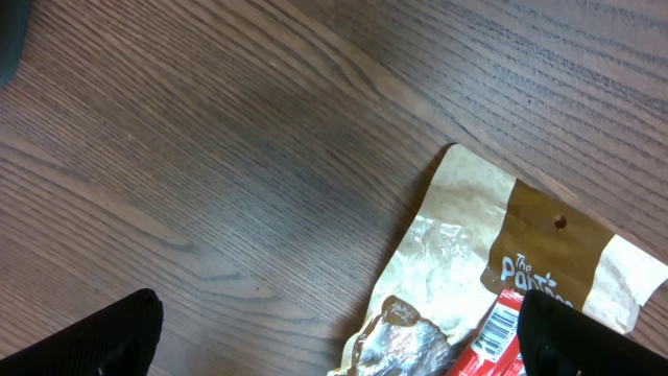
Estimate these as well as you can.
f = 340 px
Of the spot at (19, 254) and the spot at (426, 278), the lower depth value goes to the spot at (426, 278).
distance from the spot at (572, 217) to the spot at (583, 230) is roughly 0.010 m
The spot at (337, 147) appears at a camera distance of 0.198 m.
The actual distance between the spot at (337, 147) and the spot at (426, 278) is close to 0.091 m.
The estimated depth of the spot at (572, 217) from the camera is 0.193 m.
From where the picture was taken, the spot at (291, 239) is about 0.220 m away.
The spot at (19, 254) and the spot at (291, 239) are 0.209 m apart.
